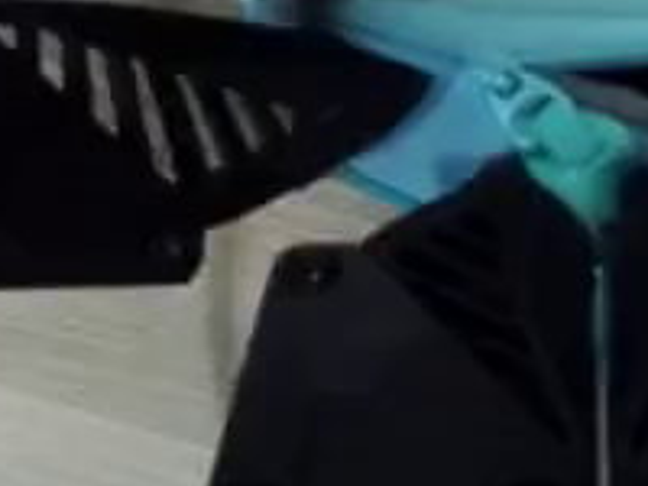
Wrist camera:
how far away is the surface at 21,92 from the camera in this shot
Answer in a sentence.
The surface at 21,92 appears at a camera distance of 0.176 m.
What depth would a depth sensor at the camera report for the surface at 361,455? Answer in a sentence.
The estimated depth of the surface at 361,455 from the camera is 0.144 m.
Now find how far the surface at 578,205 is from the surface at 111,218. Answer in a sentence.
In the real scene, the surface at 111,218 and the surface at 578,205 are separated by 0.068 m, point to point.
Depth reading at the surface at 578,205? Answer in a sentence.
Looking through the camera, the surface at 578,205 is about 0.181 m away.
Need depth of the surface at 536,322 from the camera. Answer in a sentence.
As far as I can tell, the surface at 536,322 is 0.162 m from the camera.
